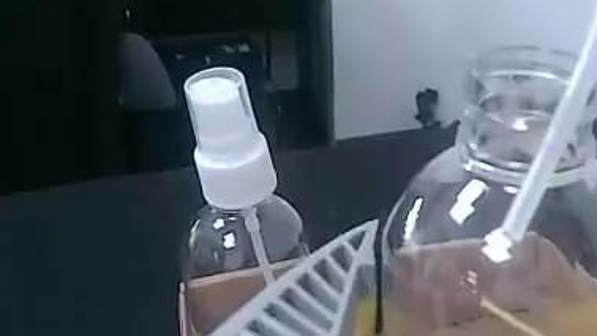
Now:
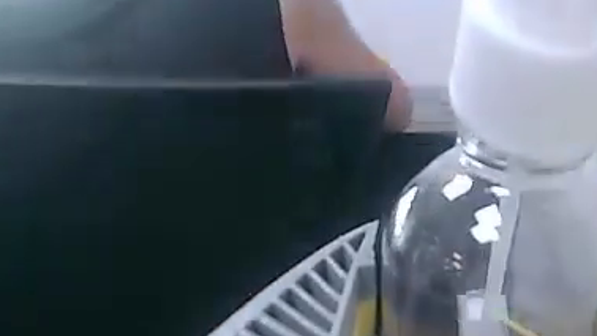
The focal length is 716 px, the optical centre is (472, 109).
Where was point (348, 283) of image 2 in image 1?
on the gripper
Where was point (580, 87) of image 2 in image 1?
moved
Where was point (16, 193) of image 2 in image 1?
out of view
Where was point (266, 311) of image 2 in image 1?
on the gripper
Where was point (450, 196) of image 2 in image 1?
moved
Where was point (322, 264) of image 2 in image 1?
on the gripper
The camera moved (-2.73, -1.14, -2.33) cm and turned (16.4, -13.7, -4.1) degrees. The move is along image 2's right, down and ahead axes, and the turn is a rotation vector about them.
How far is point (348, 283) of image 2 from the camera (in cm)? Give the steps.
Same point in image 1: it moves with the camera, so can't triangulate
Depth by eye ≈ 11.0 cm
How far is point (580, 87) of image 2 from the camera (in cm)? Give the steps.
Same point in image 1: it moved, so can't triangulate
Depth by eye ≈ 9.4 cm
